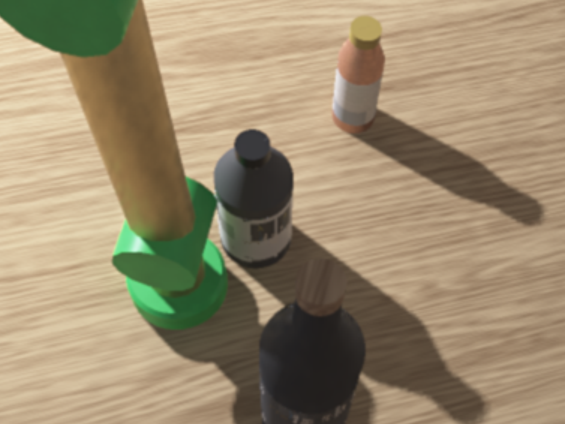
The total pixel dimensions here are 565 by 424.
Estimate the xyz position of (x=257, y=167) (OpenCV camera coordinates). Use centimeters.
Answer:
(-2.1, -3.6, 70.0)

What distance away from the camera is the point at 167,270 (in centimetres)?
68.9

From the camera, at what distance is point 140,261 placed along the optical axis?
68.5 centimetres

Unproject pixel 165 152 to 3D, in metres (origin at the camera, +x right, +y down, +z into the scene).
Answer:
(-0.079, -0.040, 0.584)

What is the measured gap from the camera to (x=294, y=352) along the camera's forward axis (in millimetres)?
548

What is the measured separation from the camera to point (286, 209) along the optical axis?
2.466ft

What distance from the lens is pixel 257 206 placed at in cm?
72.1

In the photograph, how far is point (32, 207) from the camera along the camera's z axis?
0.85 m

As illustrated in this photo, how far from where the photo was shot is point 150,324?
795mm

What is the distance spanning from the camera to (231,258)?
825mm

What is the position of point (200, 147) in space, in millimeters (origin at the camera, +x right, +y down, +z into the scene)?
(-85, -66, 891)

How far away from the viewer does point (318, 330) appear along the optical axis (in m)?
0.52
